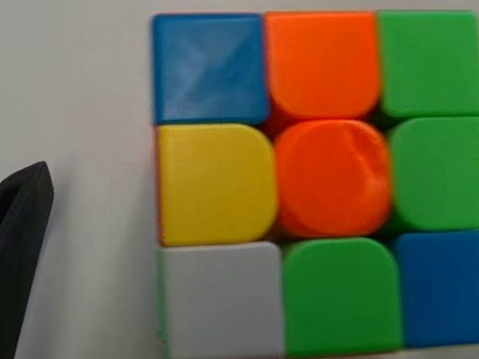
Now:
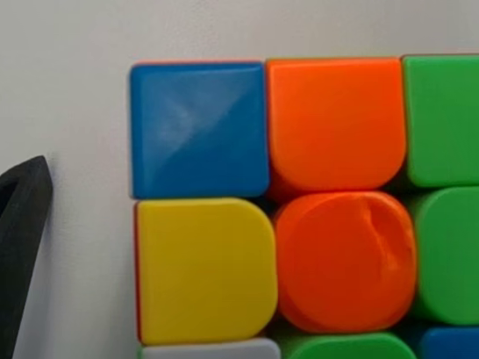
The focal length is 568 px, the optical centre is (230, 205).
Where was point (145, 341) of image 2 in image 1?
[165, 243]
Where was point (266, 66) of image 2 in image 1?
[264, 17]
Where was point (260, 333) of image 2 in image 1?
[263, 236]
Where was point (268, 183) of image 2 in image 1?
[267, 113]
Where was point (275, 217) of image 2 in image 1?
[274, 140]
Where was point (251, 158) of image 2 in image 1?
[253, 91]
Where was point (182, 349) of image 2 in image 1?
[196, 249]
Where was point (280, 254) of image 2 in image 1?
[278, 171]
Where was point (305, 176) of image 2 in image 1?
[298, 107]
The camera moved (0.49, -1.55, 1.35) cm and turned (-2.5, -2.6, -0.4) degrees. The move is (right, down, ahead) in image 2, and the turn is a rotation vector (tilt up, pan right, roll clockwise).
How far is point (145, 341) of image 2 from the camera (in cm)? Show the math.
Match in image 1: (165, 243)
Lens distortion: small
With the camera's turn undone = (165, 243) rotated by (2.5, 2.6, 0.4) degrees = (191, 218)
Shift in y = 218 - 341 = -123 px
Pixels from centre = 218 - 205 = 13 px
Depth = (focal length * move down - pixels from centre * move ahead) / shift = (568 * (-1.55) - 13 * 1.35) / (-123) = (-880.4 - 17.55) / (-123) = -897.95 / (-123) = 7.3 cm
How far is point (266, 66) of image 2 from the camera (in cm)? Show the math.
Match in image 1: (264, 17)
Lens distortion: small
With the camera's turn undone = (264, 17) rotated by (2.5, 2.6, 0.4) degrees = (292, -11)
Shift in y = -11 - 66 = -77 px
Pixels from centre = -11 - 205 = -216 px
Depth = (focal length * move down - pixels from centre * move ahead) / shift = (568 * (-1.55) - (-216) * 1.35) / (-77) = (-880.4 - (-291.6)) / (-77) = -588.8 / (-77) = 7.6 cm
